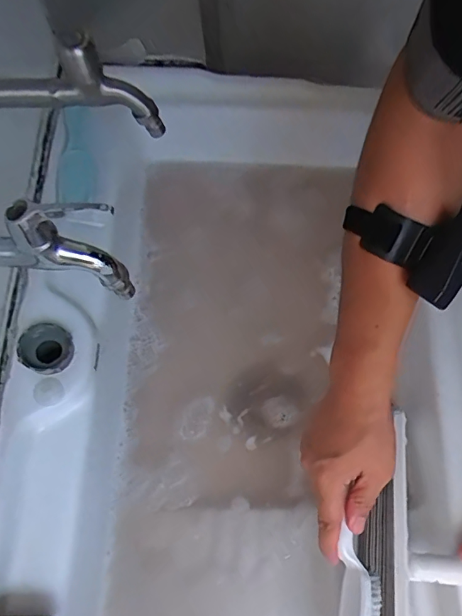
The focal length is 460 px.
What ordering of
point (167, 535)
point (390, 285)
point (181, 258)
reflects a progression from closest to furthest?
1. point (390, 285)
2. point (167, 535)
3. point (181, 258)

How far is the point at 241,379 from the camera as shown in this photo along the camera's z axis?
0.592 m

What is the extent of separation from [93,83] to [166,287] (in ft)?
0.916

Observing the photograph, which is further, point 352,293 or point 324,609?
point 324,609

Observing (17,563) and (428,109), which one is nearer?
(428,109)

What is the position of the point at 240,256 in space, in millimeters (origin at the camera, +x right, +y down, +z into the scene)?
(16, -68, 671)

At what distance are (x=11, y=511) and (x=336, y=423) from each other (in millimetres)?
323

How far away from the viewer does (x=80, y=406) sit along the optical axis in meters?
0.490

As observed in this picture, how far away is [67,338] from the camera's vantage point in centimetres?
49.2

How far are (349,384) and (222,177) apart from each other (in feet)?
1.451

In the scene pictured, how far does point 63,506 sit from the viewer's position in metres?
0.463

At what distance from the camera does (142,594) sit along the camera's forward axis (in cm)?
48.6

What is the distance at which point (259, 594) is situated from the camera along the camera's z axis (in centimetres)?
47.6

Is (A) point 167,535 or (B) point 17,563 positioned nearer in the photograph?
(B) point 17,563

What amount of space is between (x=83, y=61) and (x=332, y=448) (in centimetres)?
36.2

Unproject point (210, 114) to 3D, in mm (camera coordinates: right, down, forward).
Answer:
(-23, -256, 682)

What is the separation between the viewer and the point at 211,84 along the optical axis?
0.682 metres

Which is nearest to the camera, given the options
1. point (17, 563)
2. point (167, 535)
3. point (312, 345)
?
point (17, 563)

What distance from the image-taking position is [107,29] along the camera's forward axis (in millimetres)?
731

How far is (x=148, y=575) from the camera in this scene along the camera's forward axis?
0.495 m

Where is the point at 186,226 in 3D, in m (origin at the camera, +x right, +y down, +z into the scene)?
(-0.062, -0.113, 0.703)

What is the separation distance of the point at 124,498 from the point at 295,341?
11.30 inches

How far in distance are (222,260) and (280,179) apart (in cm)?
16.1
